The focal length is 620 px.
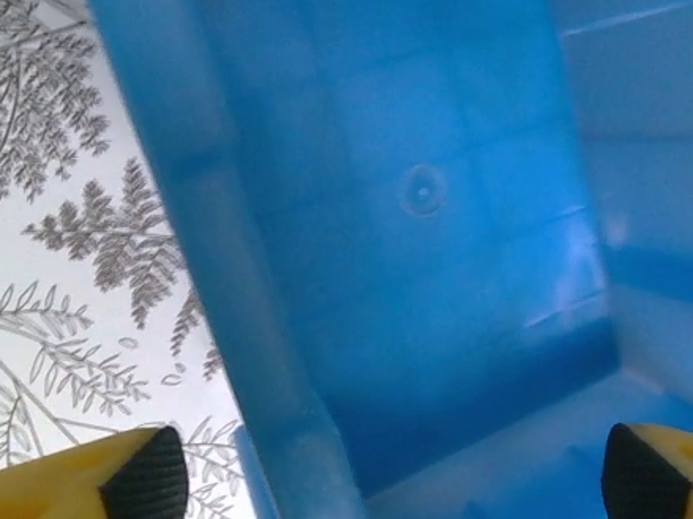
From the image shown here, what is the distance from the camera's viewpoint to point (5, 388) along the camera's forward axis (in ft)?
0.570

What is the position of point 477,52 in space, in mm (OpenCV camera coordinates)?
(43, -68, 197)

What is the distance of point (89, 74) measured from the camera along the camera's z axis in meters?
0.165

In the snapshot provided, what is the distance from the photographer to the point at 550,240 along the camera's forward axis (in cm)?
21.7

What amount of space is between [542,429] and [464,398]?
0.102 ft

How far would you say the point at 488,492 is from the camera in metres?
0.200

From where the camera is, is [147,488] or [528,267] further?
[528,267]

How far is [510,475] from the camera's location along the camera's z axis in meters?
0.203

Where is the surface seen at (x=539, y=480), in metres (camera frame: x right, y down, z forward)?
(0.063, 0.072, 0.199)

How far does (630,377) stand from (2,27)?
0.236m

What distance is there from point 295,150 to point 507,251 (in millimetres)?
82

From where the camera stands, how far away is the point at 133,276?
178 millimetres

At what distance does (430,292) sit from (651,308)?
80 millimetres

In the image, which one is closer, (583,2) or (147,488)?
(147,488)

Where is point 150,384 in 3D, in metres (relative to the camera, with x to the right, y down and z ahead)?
(-0.057, 0.036, 0.185)

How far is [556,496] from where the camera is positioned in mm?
191

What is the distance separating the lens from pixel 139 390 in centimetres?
18.5

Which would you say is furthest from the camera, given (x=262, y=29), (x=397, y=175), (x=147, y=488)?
(x=397, y=175)

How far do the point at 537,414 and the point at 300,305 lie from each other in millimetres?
101

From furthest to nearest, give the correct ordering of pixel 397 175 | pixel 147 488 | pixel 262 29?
1. pixel 397 175
2. pixel 262 29
3. pixel 147 488

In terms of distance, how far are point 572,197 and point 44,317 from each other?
0.174 m

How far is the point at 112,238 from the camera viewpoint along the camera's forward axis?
0.175 meters
